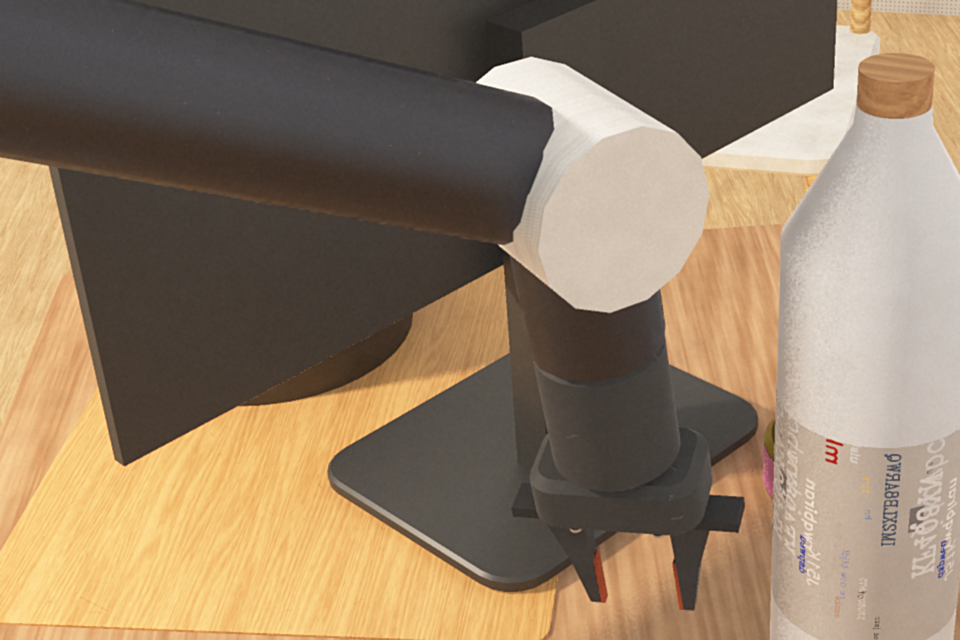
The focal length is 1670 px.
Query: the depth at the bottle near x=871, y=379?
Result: It's roughly 0.697 m from the lens.
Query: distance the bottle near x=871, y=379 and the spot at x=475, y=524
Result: Just about 0.291 m.
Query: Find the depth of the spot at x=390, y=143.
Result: I'd estimate 0.521 m.
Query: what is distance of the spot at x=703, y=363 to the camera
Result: The spot at x=703, y=363 sits about 1.062 m away.
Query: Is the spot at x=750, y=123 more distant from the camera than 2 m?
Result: Nope
